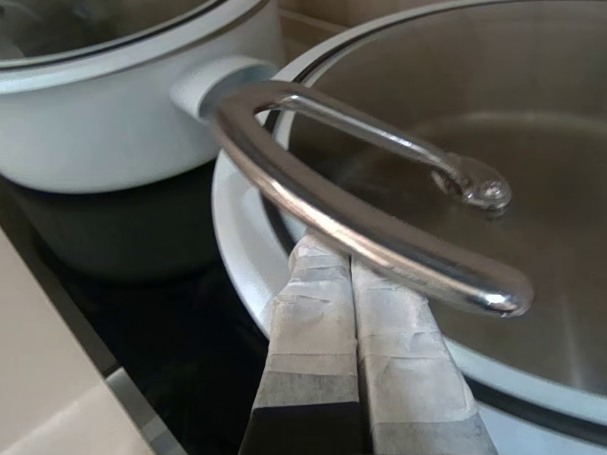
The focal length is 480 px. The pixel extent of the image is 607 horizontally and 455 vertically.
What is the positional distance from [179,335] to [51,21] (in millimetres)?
379

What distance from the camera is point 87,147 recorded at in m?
0.36

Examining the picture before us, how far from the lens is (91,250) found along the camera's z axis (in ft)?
1.17

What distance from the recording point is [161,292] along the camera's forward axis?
31.4 cm

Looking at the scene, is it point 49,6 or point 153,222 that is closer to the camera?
point 153,222

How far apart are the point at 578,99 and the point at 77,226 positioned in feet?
1.27

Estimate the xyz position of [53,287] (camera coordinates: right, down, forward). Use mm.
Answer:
(-178, 43, 332)

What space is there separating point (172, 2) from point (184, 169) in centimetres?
21.4

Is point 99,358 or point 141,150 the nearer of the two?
point 99,358

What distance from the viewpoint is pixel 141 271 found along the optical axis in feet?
1.09

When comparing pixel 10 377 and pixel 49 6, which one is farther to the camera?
pixel 49 6

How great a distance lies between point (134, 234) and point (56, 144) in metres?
0.09

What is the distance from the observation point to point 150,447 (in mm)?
234

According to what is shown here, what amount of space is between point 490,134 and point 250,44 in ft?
0.67

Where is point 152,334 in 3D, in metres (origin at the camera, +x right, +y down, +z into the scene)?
(-0.093, 0.067, 0.289)

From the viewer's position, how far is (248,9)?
1.247 ft

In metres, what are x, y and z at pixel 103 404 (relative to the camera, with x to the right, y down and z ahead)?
(-0.111, 0.098, 0.256)

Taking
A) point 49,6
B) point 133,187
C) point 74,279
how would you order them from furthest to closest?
point 49,6
point 133,187
point 74,279

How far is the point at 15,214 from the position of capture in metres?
0.40

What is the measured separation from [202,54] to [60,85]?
0.337 ft

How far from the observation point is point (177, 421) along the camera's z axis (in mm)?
243

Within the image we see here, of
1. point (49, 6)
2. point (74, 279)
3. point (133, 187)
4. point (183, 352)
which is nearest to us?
point (183, 352)

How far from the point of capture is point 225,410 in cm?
24.4
